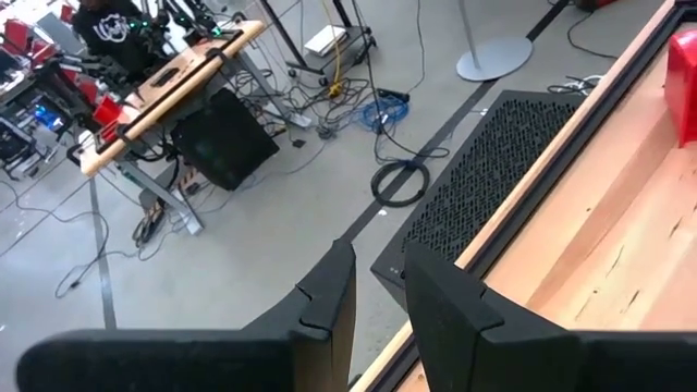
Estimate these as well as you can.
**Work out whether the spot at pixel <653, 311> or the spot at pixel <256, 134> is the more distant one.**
The spot at pixel <256, 134>

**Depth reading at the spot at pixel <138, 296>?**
~2.13 m

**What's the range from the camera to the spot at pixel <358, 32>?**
~2.77 m

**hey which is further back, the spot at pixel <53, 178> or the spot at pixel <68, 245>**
The spot at pixel <53, 178>

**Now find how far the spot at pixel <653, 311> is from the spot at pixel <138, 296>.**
~2.44 m

